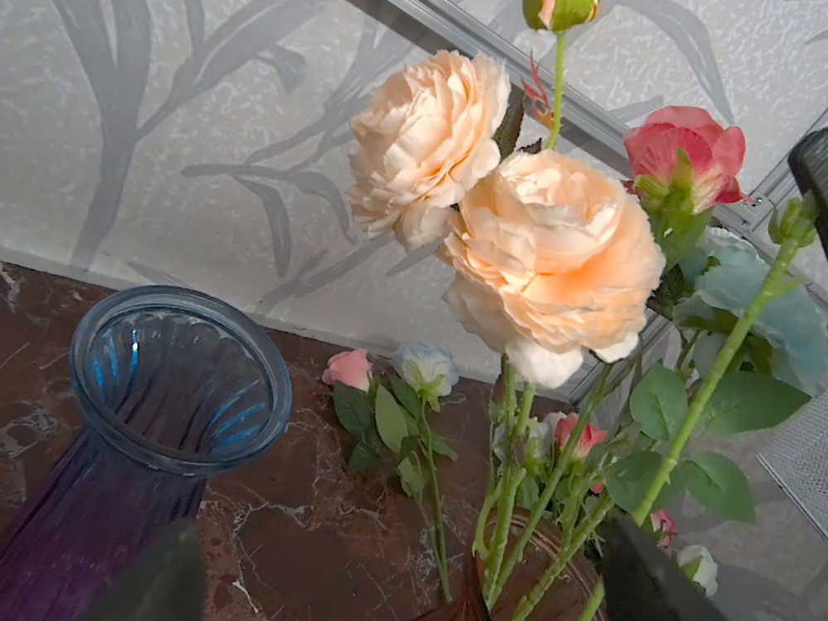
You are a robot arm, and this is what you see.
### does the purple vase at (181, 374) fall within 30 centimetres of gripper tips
Yes.

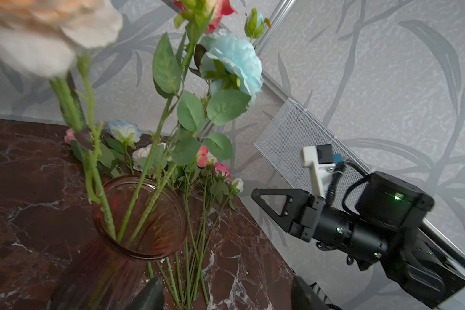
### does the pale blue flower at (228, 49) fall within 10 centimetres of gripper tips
No.

